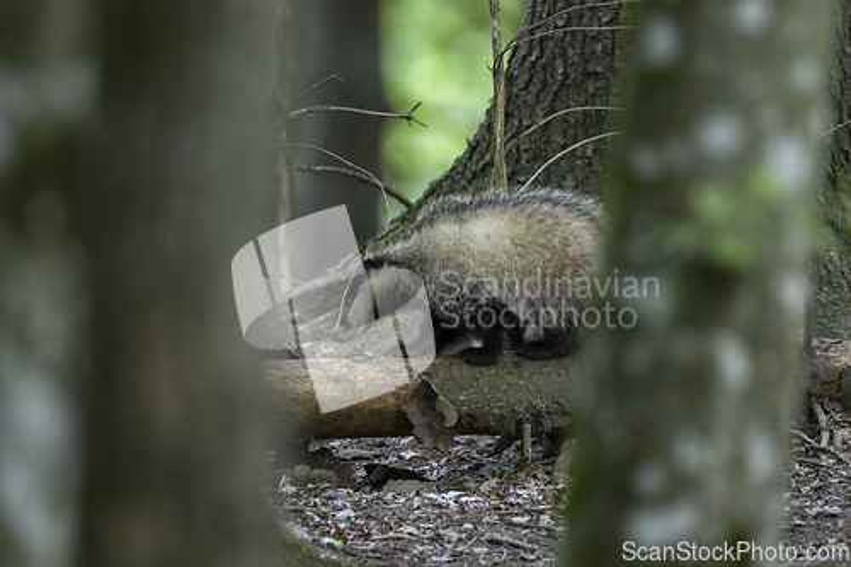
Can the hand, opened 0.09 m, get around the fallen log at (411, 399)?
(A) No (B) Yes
A
